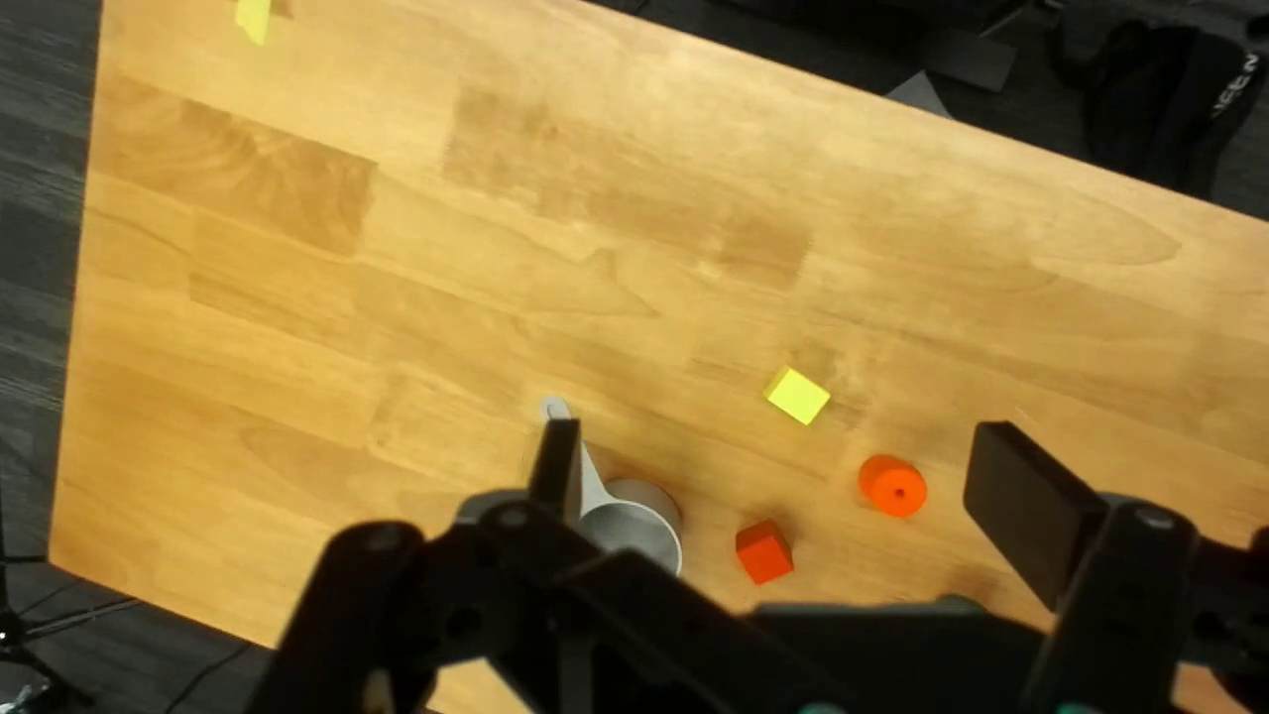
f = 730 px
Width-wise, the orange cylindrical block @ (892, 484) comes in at 48 millimetres.
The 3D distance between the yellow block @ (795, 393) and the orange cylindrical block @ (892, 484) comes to 90 millimetres.
